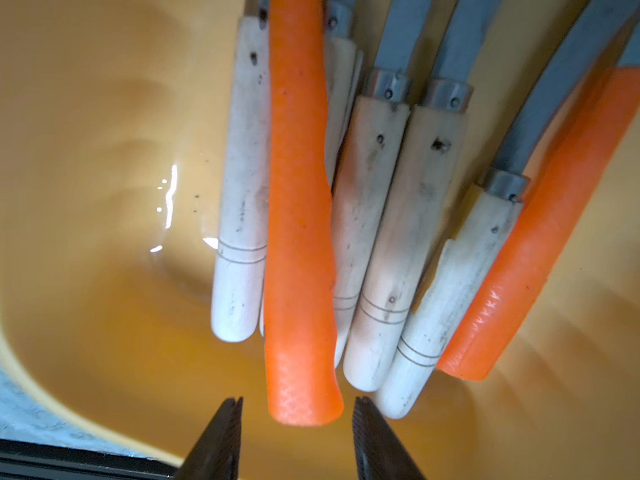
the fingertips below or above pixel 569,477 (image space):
above
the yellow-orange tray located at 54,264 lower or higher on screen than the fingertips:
higher
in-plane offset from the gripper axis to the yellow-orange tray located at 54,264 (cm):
left 8.4, up 4.0
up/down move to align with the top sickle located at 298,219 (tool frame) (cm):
up 5.3
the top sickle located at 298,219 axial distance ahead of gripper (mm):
29
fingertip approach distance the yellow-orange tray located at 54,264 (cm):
2.3
